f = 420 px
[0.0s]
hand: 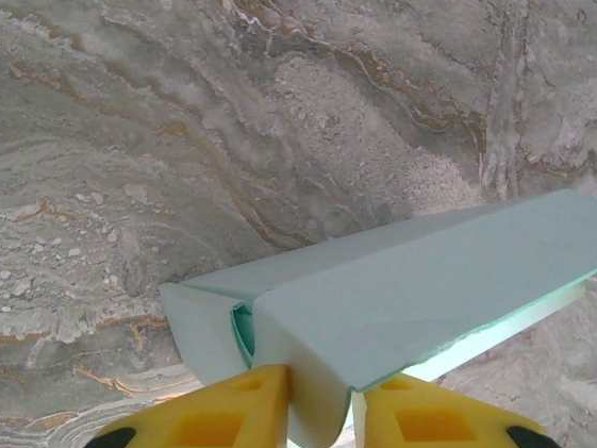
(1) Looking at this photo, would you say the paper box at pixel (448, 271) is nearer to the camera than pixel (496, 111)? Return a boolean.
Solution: True
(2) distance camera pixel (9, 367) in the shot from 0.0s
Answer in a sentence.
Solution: Seen from the camera, pixel (9, 367) in the shot from 0.0s lies at a depth of 164 mm.
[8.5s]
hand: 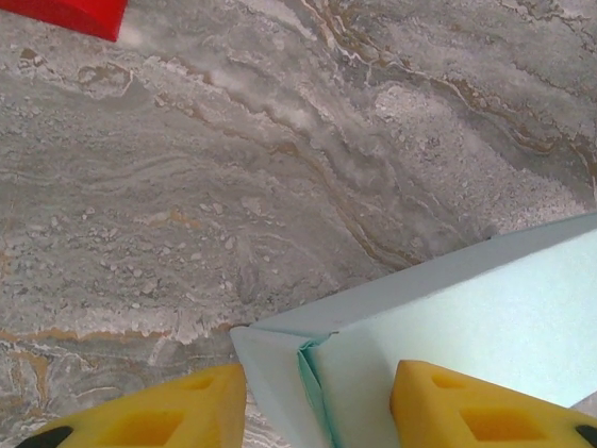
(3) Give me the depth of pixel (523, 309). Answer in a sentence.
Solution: Relative to the camera, pixel (523, 309) sits at a depth of 110 mm.
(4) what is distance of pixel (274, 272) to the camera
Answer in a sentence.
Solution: The photo places pixel (274, 272) at a depth of 194 mm.
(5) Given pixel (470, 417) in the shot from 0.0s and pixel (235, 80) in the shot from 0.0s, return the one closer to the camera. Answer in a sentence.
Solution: The nearer to the camera, of pixel (470, 417) in the shot from 0.0s and pixel (235, 80) in the shot from 0.0s, is pixel (470, 417) in the shot from 0.0s.
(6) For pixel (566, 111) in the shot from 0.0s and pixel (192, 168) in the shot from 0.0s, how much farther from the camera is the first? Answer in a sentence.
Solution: The offset in depth of pixel (566, 111) in the shot from 0.0s relative to pixel (192, 168) in the shot from 0.0s is 147 mm.
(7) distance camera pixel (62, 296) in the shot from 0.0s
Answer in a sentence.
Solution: From the lens, pixel (62, 296) in the shot from 0.0s is about 172 mm away.
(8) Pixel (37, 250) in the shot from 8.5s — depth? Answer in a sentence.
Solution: The distance from the camera to pixel (37, 250) in the shot from 8.5s comes out to 168 mm.
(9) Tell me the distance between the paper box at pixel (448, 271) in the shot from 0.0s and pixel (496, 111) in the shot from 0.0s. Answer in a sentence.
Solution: From the paper box at pixel (448, 271) in the shot from 0.0s to pixel (496, 111) in the shot from 0.0s it is 242 mm.
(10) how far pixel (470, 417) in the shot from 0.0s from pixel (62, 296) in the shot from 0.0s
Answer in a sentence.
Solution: The 3D distance between pixel (470, 417) in the shot from 0.0s and pixel (62, 296) in the shot from 0.0s comes to 164 mm.
